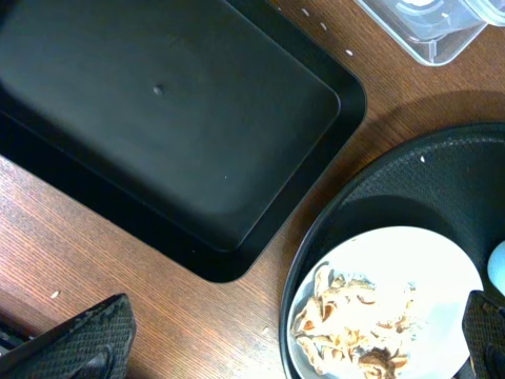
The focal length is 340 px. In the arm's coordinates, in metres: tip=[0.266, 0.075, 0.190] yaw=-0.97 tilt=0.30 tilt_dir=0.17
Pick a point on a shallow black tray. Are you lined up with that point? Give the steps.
Shallow black tray: at (168, 104)
Where the gripper would land: (271, 186)
Error right in the image ≈ -0.079 m
Error up in the image ≈ 0.067 m
Image right, in the arm's axes = (cos(yaw), sin(yaw)) = (cos(-0.97), sin(-0.97)) = (0.565, -0.825)
Image up, in the arm's axes = (-sin(yaw), cos(yaw)) = (0.825, 0.565)
Move = error right × image right + error up × image up = -0.079 × (0.565, -0.825) + 0.067 × (0.825, 0.565) = (0.011, 0.103) m
New position = tip + move = (0.266, 0.075) + (0.011, 0.103) = (0.277, 0.178) m
Length of the move = √(0.011² + 0.103²) = 0.104 m
Lined up (within 0.02 m)? 0.104 ≥ 0.02, so no
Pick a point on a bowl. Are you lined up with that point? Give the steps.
Bowl: at (398, 256)
Where the gripper would land: (271, 186)
Error right in the image ≈ 0.116 m
Error up in the image ≈ -0.065 m
Image right, in the arm's axes = (cos(yaw), sin(yaw)) = (cos(-0.97), sin(-0.97)) = (0.565, -0.825)
Image up, in the arm's axes = (-sin(yaw), cos(yaw)) = (0.825, 0.565)
Move = error right × image right + error up × image up = 0.116 × (0.565, -0.825) + (-0.065) × (0.825, 0.565) = (0.012, -0.132) m
New position = tip + move = (0.266, 0.075) + (0.012, -0.132) = (0.278, -0.057) m
Length of the move = √(0.012² + (-0.132)²) = 0.133 m
Lined up (within 0.02 m)? 0.133 ≥ 0.02, so no
